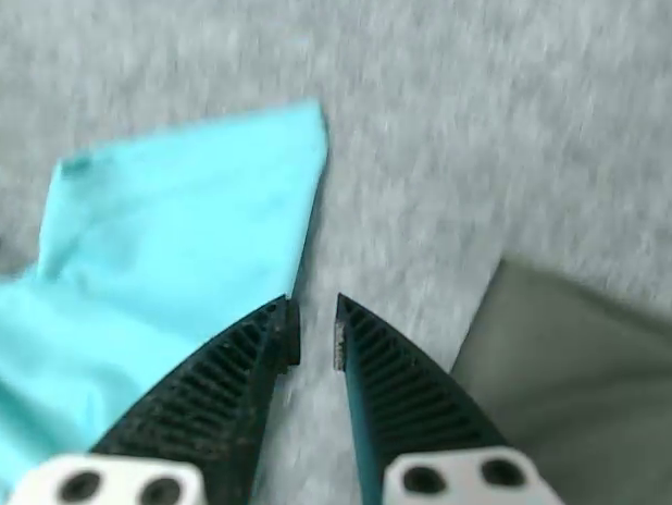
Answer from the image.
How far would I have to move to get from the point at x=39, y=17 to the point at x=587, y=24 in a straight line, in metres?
0.207 m
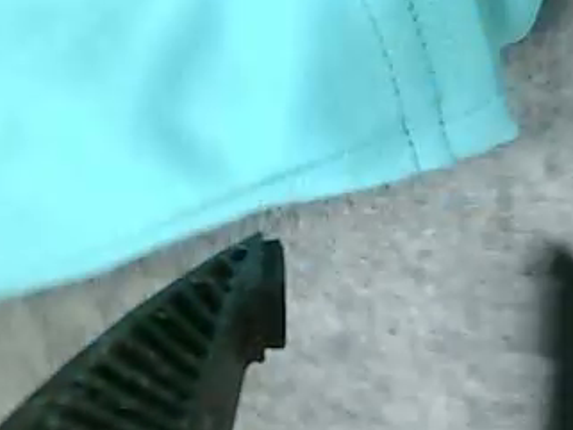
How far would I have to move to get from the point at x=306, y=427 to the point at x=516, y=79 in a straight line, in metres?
0.104 m
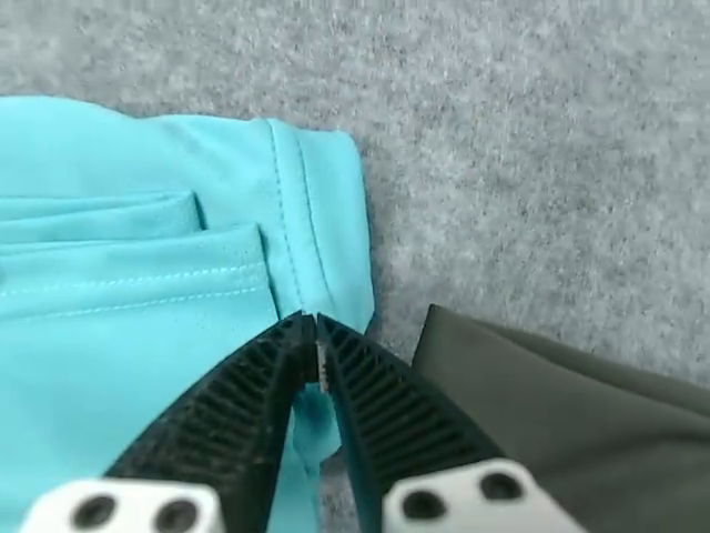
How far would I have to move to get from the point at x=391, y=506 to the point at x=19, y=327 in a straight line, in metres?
0.113 m
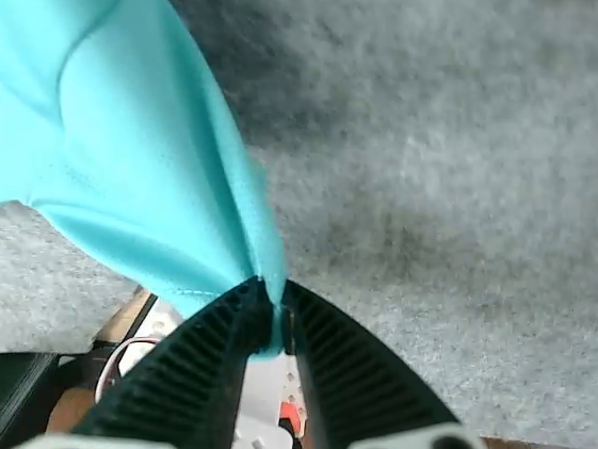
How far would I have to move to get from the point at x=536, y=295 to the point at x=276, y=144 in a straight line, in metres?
0.132 m
